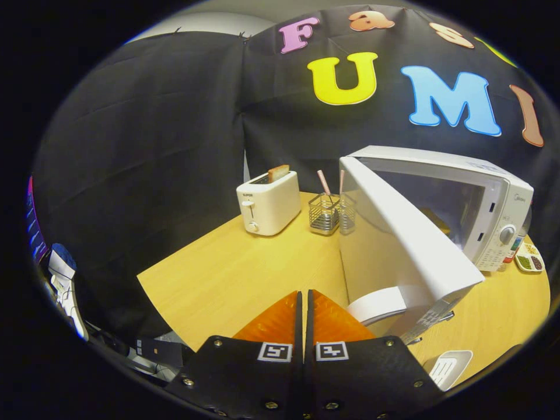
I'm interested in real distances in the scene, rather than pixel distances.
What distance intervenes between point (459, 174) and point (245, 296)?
1.597ft

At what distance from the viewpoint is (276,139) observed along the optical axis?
2.969 ft

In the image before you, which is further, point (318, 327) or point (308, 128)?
point (308, 128)

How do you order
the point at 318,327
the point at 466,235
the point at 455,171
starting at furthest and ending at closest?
the point at 466,235 > the point at 455,171 > the point at 318,327

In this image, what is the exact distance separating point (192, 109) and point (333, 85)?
65.7cm

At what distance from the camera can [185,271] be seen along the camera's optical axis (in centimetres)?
43.9

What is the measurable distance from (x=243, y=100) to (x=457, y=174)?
3.585 feet

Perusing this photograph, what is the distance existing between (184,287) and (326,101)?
0.884 meters

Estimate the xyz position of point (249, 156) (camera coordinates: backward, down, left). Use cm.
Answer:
(-106.5, -35.3, 18.1)

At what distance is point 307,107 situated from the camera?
727 millimetres

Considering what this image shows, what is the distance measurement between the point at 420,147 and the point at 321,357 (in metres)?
0.736

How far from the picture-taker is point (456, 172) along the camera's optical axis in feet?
0.706

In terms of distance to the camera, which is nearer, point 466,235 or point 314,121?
point 466,235

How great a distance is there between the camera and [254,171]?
1.096 m

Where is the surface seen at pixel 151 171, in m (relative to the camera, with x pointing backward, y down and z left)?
(-0.690, -0.195, 0.574)

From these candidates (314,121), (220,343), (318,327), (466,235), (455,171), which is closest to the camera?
(220,343)

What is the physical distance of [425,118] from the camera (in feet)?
1.465

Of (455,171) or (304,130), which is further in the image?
(304,130)

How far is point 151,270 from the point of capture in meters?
0.440

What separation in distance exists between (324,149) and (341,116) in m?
0.182

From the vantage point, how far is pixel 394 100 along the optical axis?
0.492 meters

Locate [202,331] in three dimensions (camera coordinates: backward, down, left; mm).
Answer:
(-264, 250, 155)

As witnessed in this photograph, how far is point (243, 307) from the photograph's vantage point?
0.325 metres
